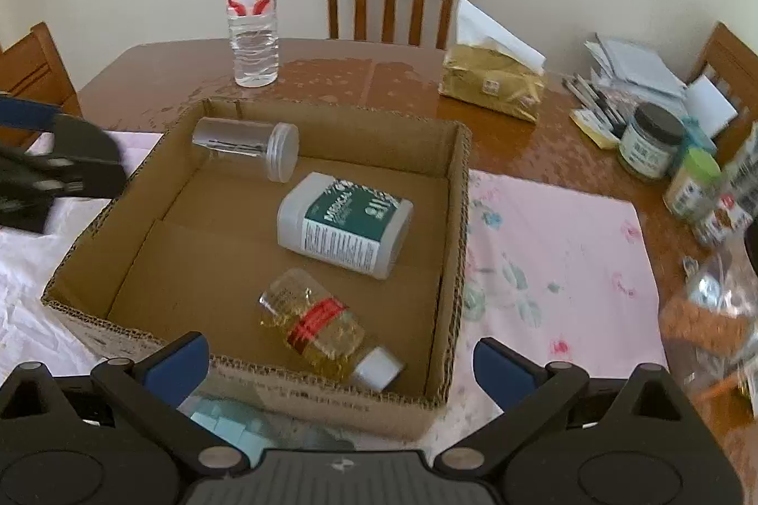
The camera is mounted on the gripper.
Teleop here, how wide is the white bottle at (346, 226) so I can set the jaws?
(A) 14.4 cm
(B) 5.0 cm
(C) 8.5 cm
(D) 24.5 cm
(C) 8.5 cm
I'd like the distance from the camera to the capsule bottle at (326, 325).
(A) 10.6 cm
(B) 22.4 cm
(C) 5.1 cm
(B) 22.4 cm
